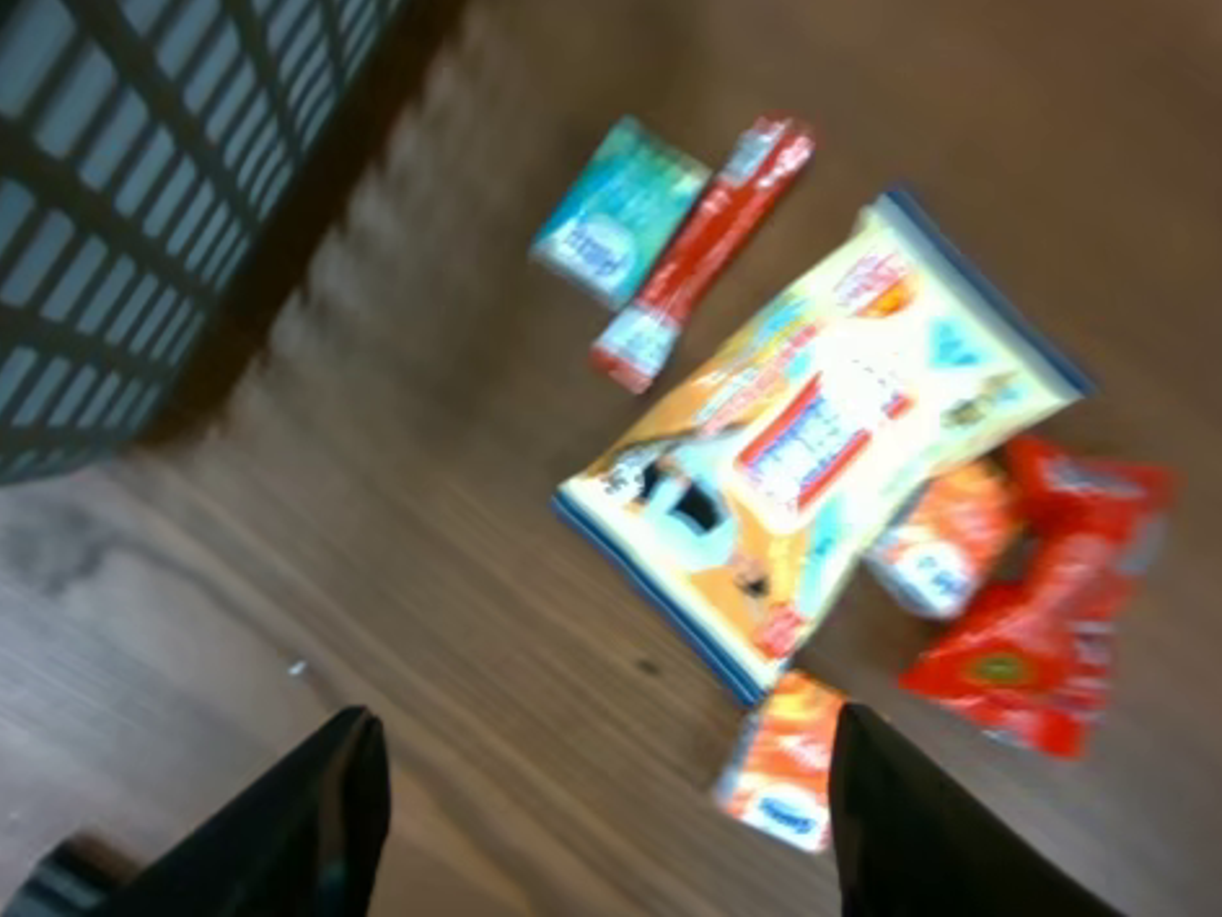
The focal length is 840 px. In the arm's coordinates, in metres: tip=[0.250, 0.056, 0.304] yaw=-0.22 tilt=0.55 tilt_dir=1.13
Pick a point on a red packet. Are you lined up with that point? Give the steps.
Red packet: at (777, 143)
Going straight down, the gripper lands at: (517, 571)
Offset right in the image ≈ 0.128 m
Offset up in the image ≈ 0.219 m
Image right, in the arm's axes = (cos(yaw), sin(yaw)) = (cos(-0.22), sin(-0.22)) = (0.976, -0.218)
Image up, in the arm's axes = (-sin(yaw), cos(yaw)) = (0.218, 0.976)
Move = offset right × image right + offset up × image up = 0.128 × (0.976, -0.218) + 0.219 × (0.218, 0.976) = (0.173, 0.186) m
New position = tip + move = (0.250, 0.056) + (0.173, 0.186) = (0.423, 0.242) m
Length of the move = √(0.173² + 0.186²) = 0.254 m
Lined up (within 0.02 m)? 0.254 ≥ 0.02, so no
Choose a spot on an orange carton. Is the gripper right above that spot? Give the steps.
Orange carton: at (772, 786)
Going straight down, the gripper lands at: (517, 571)
Offset right in the image ≈ 0.119 m
Offset up in the image ≈ -0.098 m
Image right, in the arm's axes = (cos(yaw), sin(yaw)) = (cos(-0.22), sin(-0.22)) = (0.976, -0.218)
Image up, in the arm's axes = (-sin(yaw), cos(yaw)) = (0.218, 0.976)
Move = offset right × image right + offset up × image up = 0.119 × (0.976, -0.218) + (-0.098) × (0.218, 0.976) = (0.095, -0.122) m
New position = tip + move = (0.250, 0.056) + (0.095, -0.122) = (0.345, -0.066) m
Length of the move = √(0.095² + (-0.122)²) = 0.155 m
Lined up (within 0.02 m)? 0.155 ≥ 0.02, so no
